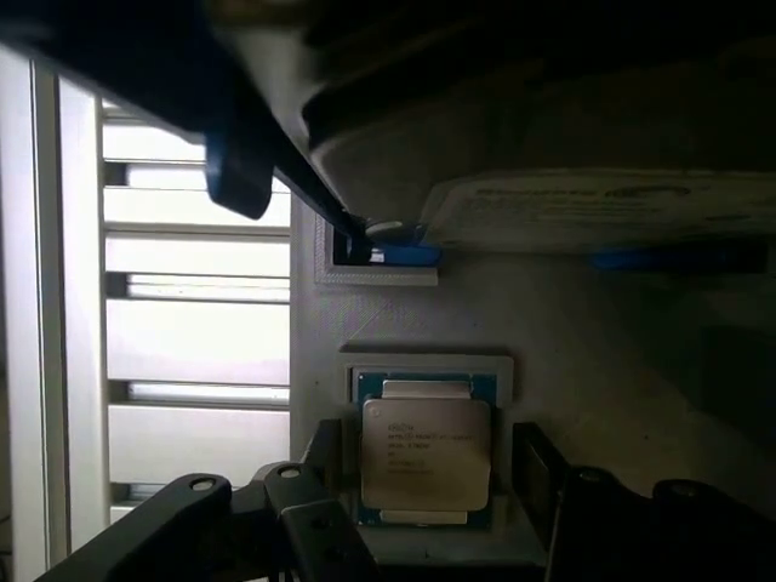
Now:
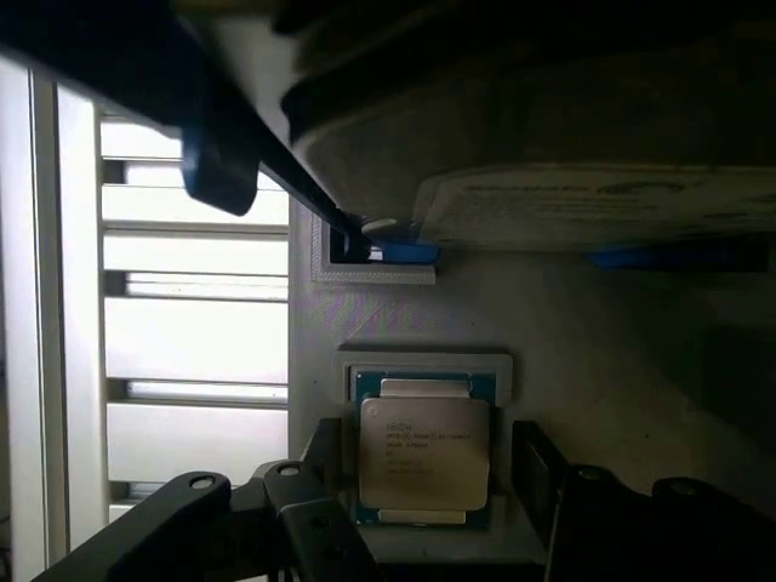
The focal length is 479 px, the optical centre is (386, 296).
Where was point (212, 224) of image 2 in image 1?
[214, 226]
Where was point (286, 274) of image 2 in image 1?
[288, 276]
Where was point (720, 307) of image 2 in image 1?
[719, 308]
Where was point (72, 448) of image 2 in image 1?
[73, 449]
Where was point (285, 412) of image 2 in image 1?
[287, 414]
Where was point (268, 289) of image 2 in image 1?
[270, 290]
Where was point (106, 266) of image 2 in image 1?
[107, 268]
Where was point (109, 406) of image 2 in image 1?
[111, 408]
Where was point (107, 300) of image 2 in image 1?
[108, 301]
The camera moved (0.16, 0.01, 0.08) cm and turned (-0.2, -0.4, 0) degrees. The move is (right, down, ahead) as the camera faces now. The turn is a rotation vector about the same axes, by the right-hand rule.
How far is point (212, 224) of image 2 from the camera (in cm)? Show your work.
Match in image 1: (214, 226)
Lens distortion: small
Corrected for the turn = (214, 226) rotated by (0.2, 0.4, 0) degrees = (218, 224)
Disparity in x = 218 - 212 = 6 px, too small to triangulate
Depth by eye ≈ 17.0 cm
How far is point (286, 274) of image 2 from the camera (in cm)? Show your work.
Match in image 1: (288, 276)
Lens distortion: small
Corrected for the turn = (288, 276) rotated by (0.2, 0.4, 0) degrees = (291, 274)
Disparity in x = 291 - 286 = 5 px, too small to triangulate
Depth by eye ≈ 17.0 cm
